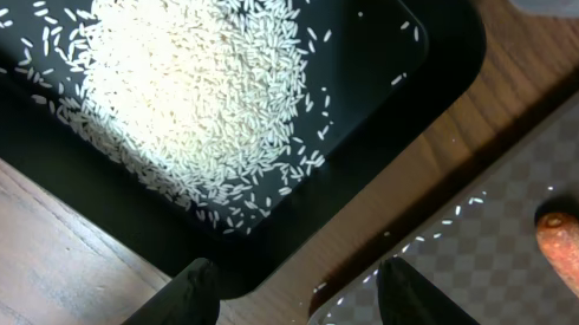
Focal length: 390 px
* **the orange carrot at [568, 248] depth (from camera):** 21.5 cm
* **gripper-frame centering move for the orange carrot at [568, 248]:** 15.6 cm to the right, 7.6 cm down
